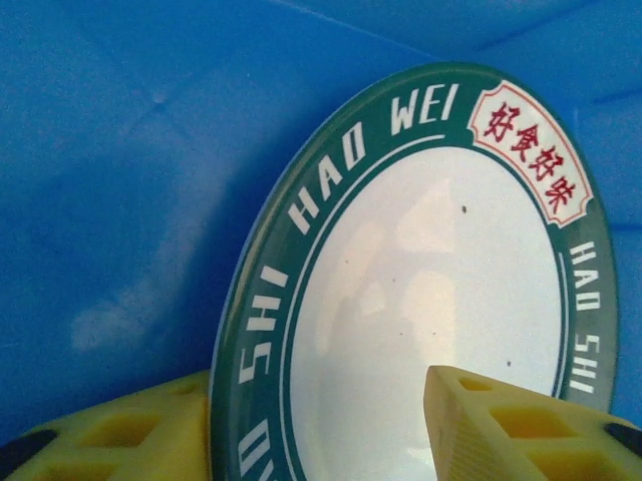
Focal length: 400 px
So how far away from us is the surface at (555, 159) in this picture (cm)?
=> About 14.8 centimeters.
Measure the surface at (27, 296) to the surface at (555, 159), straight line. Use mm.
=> I get 167 millimeters.
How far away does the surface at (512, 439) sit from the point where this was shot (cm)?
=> Looks like 6.0 centimeters.
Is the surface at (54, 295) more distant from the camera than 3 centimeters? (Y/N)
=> Y
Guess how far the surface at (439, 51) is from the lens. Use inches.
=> 5.1 inches.
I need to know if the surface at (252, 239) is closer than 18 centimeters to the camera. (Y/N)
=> Y
